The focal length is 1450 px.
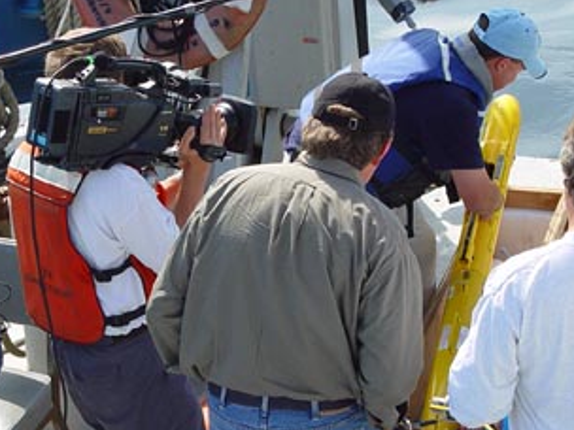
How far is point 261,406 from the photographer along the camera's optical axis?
2.96m

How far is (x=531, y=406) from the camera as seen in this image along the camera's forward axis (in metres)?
2.84

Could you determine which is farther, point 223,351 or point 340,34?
point 340,34

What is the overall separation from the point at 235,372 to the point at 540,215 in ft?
8.74

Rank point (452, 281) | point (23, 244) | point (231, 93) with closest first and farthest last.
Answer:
point (23, 244) < point (452, 281) < point (231, 93)

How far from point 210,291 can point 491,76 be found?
1598mm

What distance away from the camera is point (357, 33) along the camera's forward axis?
5889 mm

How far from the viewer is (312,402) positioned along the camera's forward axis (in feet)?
9.67

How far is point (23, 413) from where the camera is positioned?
4067mm

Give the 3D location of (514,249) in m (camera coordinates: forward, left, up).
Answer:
(5.38, -0.84, -0.13)

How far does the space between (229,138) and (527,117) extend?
6.23 metres

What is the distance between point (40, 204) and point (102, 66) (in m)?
0.36

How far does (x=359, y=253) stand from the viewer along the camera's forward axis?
284 centimetres

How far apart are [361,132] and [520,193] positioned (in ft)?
8.43

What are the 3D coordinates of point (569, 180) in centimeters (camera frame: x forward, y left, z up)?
(273, -53, 7)

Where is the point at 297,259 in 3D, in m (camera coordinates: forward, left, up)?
(2.83, -0.02, -0.09)

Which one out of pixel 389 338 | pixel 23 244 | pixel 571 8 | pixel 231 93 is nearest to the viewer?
pixel 389 338

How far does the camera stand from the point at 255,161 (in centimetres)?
601

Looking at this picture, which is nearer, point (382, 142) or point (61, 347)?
point (382, 142)

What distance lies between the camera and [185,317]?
2.98 m

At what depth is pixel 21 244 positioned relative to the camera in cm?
351

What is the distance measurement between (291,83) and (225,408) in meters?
3.06

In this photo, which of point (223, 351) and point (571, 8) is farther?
point (571, 8)
